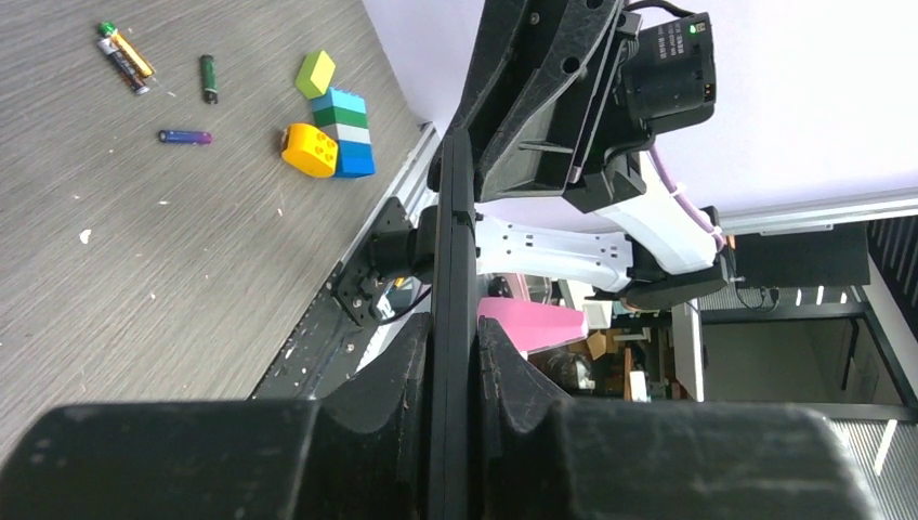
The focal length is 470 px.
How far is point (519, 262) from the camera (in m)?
0.556
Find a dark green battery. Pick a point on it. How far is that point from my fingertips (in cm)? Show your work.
Where the fingertips would meet: pixel (449, 319), depth ≈ 14.9 cm
Dark green battery: pixel (208, 76), depth ≈ 42.2 cm
Forward = object depth - fingertip depth = 42.2 - 14.9 = 27.3 cm
Right of the fingertips ≈ -22.5 cm
Down from the fingertips ≈ -18.6 cm
Distance = sqrt(forward^2 + right^2 + down^2) = sqrt(27.3^2 + (-22.5)^2 + (-18.6)^2) = 40.0 cm
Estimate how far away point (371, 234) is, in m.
0.621
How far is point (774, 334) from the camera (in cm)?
469.9
